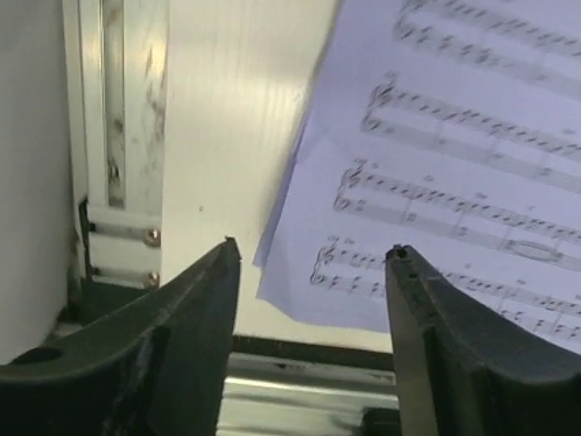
The image puts pixel (262,127) at a depth of 0.238 meters.
The depth of pixel (338,10) is 0.210 meters.
The camera is separated from pixel (345,265) by 0.272 meters.
Pixel (135,233) has a depth from the camera of 0.295 meters.
Pixel (187,288) is at a depth of 0.110 meters.
